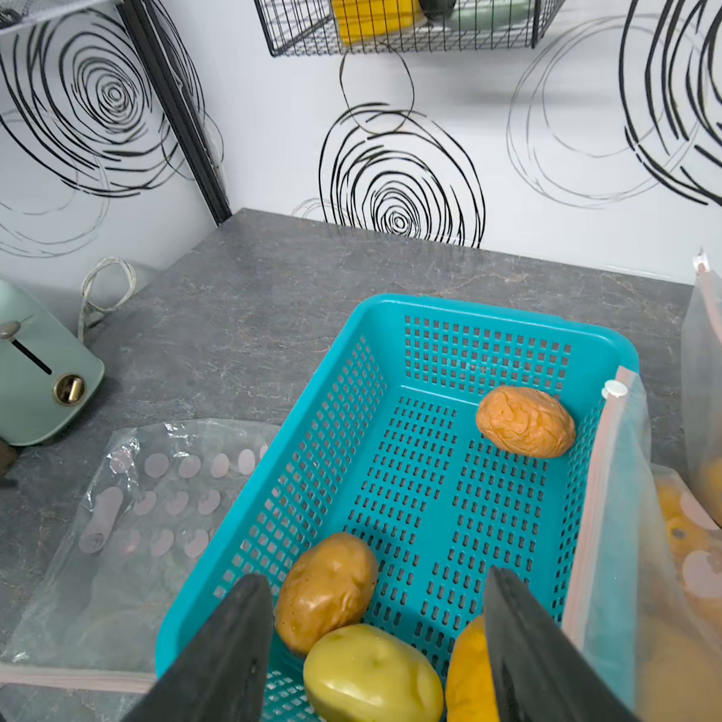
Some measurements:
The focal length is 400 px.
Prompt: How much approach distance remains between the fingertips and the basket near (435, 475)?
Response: 250 mm

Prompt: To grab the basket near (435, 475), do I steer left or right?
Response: right

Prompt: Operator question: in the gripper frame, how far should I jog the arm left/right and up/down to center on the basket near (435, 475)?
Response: 56 mm to the right; 189 mm down

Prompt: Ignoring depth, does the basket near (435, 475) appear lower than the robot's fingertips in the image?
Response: no

